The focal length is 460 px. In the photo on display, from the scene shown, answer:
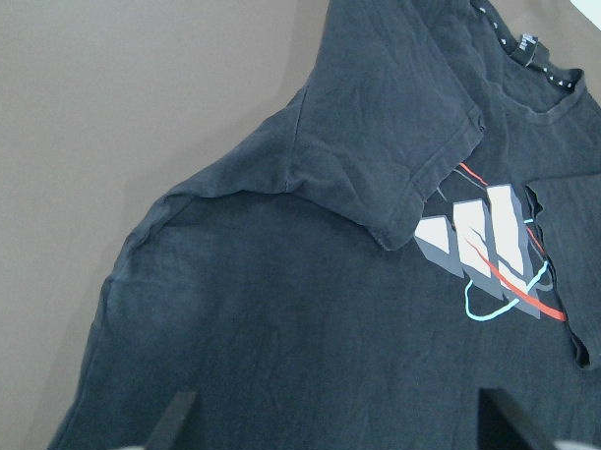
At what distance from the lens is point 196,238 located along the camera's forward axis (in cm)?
27.3

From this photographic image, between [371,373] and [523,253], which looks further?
[523,253]

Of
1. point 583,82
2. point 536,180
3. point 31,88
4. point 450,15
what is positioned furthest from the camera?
point 583,82

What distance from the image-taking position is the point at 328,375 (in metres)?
0.300

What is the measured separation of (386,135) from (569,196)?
240 mm

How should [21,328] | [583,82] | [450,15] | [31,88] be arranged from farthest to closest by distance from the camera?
[583,82], [450,15], [31,88], [21,328]

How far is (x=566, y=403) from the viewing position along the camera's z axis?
41.0cm

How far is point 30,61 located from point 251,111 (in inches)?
5.08

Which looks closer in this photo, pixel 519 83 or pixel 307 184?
pixel 307 184

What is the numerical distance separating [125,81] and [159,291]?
12.6cm

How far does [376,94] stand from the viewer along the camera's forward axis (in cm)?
35.1

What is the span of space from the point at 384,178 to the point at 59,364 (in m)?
0.238

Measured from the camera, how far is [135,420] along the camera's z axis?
0.239m

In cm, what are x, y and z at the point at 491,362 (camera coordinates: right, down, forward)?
(15.7, 11.3, 37.5)

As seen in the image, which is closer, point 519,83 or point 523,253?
point 523,253

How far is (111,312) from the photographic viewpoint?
24.2cm

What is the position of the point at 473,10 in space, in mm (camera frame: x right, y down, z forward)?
(162, -202, 430)

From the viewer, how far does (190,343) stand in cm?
26.1

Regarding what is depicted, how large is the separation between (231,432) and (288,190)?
0.495 feet

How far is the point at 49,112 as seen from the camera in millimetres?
249

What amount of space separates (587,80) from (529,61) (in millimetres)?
124

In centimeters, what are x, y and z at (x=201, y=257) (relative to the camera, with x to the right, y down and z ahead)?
(-5.9, 2.0, 27.3)

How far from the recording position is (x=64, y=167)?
0.247 meters
